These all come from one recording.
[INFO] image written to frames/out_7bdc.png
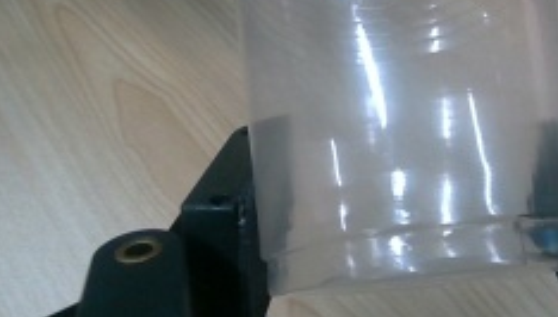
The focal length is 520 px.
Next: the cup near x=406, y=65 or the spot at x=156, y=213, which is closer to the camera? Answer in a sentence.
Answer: Between the cup near x=406, y=65 and the spot at x=156, y=213, the one more in the foreground is the cup near x=406, y=65.
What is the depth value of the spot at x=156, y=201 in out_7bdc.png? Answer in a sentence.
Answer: The distance from the camera to the spot at x=156, y=201 in out_7bdc.png comes out to 218mm.
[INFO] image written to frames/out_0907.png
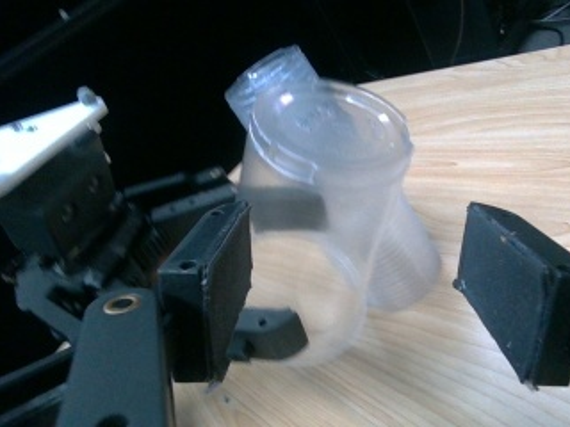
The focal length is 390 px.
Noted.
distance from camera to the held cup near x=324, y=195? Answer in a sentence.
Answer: The held cup near x=324, y=195 appears at a camera distance of 111mm.
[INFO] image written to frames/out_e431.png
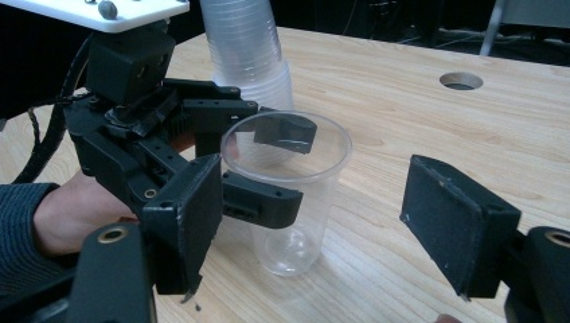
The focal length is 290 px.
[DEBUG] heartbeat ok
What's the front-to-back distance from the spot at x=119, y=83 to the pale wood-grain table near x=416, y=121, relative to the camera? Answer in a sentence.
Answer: The pale wood-grain table near x=416, y=121 is farther from the camera than the spot at x=119, y=83 by 183mm.
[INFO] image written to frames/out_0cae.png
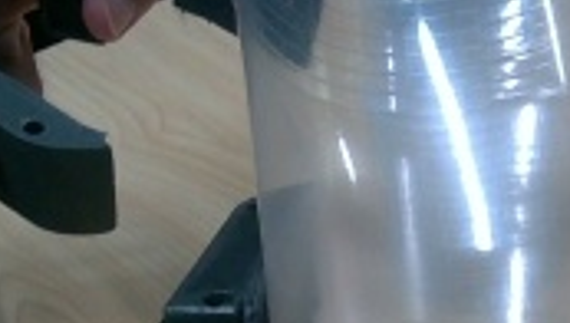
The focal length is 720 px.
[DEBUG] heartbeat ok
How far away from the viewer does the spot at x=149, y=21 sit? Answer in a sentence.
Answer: The distance from the camera to the spot at x=149, y=21 comes out to 611mm.
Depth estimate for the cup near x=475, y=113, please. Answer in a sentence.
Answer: The cup near x=475, y=113 has a depth from the camera of 67mm.
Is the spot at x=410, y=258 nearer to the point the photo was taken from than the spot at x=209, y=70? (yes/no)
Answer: yes
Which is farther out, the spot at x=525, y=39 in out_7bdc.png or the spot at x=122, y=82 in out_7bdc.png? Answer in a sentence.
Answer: Looking at the spot at x=525, y=39 in out_7bdc.png and the spot at x=122, y=82 in out_7bdc.png, the one further back is the spot at x=122, y=82 in out_7bdc.png.
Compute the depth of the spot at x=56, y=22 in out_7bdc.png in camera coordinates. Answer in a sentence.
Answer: The distance from the camera to the spot at x=56, y=22 in out_7bdc.png is 266mm.
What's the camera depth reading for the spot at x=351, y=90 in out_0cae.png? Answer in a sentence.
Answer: The photo places the spot at x=351, y=90 in out_0cae.png at a depth of 71mm.
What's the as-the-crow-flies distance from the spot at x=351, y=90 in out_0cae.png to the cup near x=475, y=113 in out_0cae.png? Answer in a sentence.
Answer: The direct distance between the spot at x=351, y=90 in out_0cae.png and the cup near x=475, y=113 in out_0cae.png works out to 13mm.
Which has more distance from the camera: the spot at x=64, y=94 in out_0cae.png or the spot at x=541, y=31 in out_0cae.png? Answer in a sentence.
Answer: Comparing the spot at x=541, y=31 in out_0cae.png with the spot at x=64, y=94 in out_0cae.png, the object at greater depth is the spot at x=64, y=94 in out_0cae.png.
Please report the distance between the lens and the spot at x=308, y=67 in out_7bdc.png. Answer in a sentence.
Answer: From the look of it, the spot at x=308, y=67 in out_7bdc.png is 74mm from the camera.
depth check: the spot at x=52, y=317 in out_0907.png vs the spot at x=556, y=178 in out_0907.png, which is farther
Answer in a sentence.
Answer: Of the spot at x=52, y=317 in out_0907.png and the spot at x=556, y=178 in out_0907.png, the one with the larger depth is the spot at x=556, y=178 in out_0907.png.
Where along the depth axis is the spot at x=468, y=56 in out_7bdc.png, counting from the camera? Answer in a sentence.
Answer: From the look of it, the spot at x=468, y=56 in out_7bdc.png is 68mm from the camera.
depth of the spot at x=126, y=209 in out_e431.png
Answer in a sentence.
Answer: The camera depth at the spot at x=126, y=209 in out_e431.png is 172mm.
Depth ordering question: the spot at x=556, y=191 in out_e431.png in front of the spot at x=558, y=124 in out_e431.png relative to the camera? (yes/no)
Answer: yes
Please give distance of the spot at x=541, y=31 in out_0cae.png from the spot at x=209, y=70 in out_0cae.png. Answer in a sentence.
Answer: The vector from the spot at x=541, y=31 in out_0cae.png to the spot at x=209, y=70 in out_0cae.png has a length of 456mm.
